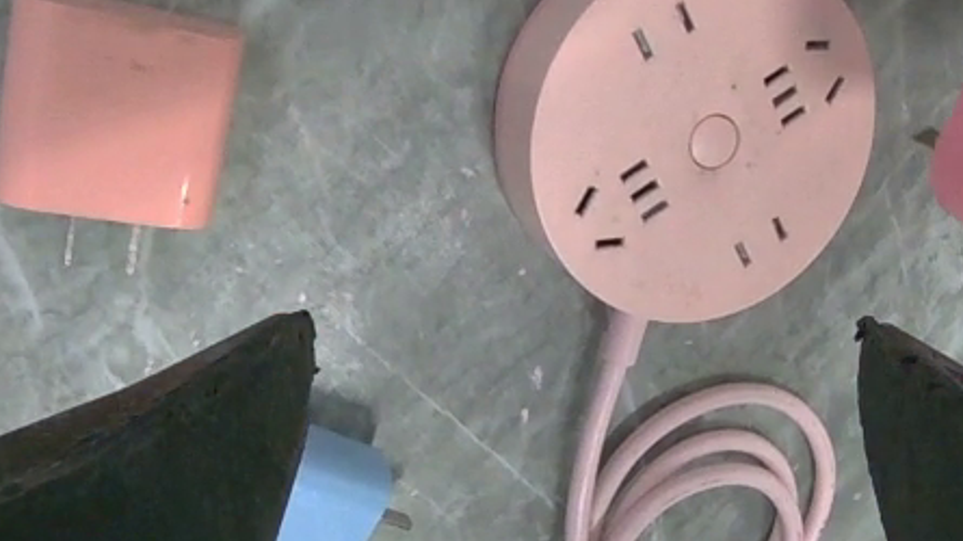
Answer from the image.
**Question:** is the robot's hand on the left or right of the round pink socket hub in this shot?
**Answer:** left

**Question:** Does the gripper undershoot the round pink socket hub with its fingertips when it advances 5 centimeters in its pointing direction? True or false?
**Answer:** true

